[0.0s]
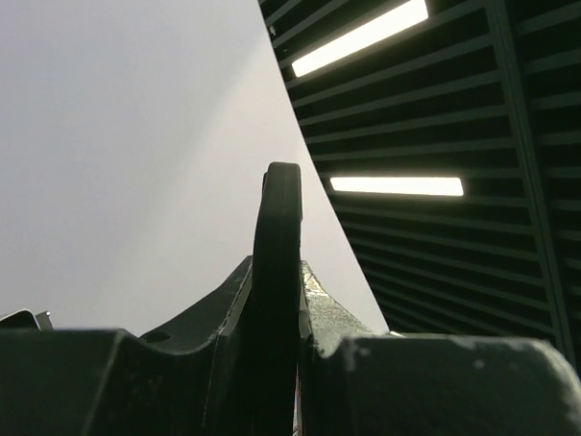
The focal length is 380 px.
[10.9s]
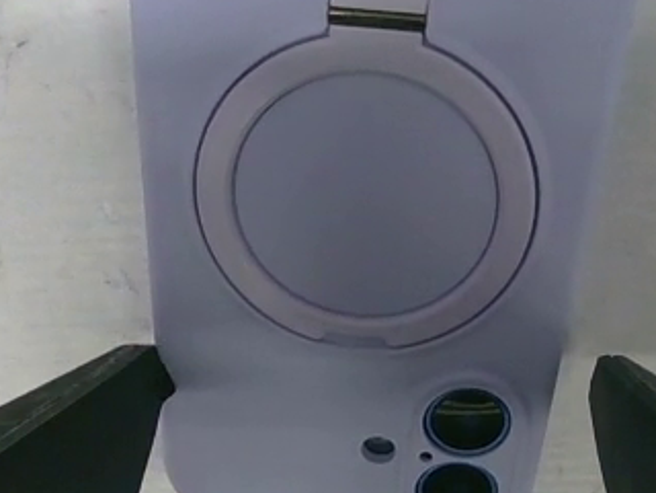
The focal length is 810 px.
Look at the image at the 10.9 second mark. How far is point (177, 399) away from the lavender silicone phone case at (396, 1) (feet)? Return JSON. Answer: {"estimate_ft": 0.3}
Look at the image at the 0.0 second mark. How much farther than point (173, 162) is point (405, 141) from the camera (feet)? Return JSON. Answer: {"estimate_ft": 5.0}
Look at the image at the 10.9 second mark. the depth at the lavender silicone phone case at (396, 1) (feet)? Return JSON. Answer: {"estimate_ft": 0.4}
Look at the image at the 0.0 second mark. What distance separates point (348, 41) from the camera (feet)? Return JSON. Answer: {"estimate_ft": 7.3}
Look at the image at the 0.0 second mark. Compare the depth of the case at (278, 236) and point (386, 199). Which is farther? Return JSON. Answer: {"estimate": "point (386, 199)"}
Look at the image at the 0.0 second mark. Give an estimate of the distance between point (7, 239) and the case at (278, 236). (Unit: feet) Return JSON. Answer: {"estimate_ft": 2.3}
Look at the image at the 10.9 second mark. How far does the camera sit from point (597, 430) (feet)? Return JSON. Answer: {"estimate_ft": 0.5}
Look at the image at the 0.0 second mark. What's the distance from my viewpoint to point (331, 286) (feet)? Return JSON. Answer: {"estimate_ft": 3.1}
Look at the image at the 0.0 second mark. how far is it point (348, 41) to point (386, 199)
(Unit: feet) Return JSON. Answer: {"estimate_ft": 3.5}
